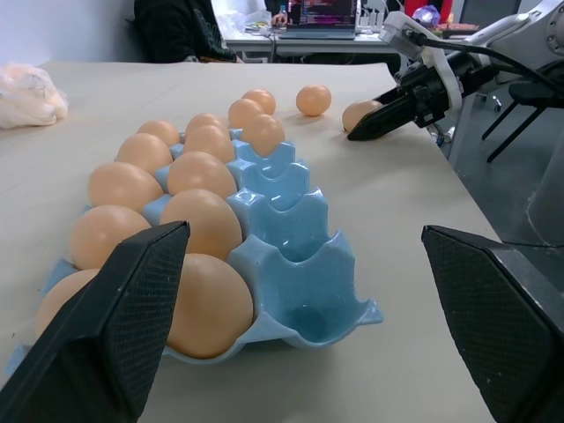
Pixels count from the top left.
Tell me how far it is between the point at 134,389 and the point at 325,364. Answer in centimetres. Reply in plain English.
Estimated: 8.7 centimeters.

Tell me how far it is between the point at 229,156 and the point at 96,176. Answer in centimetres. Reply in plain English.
Estimated: 8.5 centimeters.

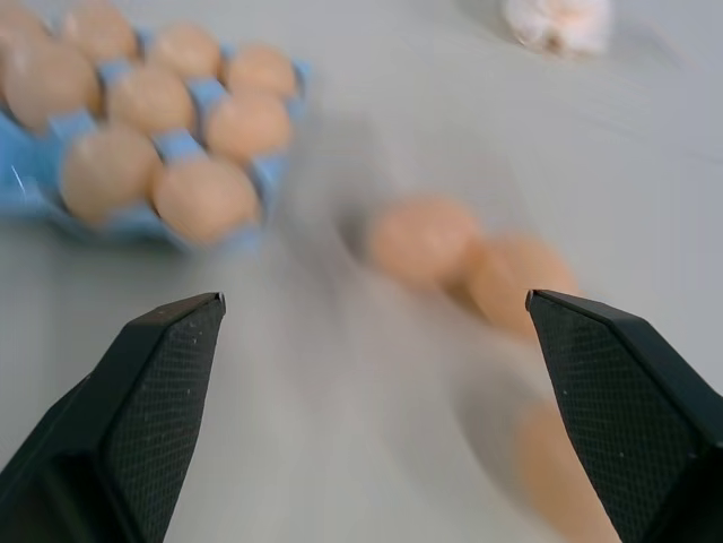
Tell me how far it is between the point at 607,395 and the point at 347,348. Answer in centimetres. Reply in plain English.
Estimated: 9.9 centimeters.

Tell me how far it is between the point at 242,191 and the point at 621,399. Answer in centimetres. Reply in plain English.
Estimated: 14.3 centimeters.

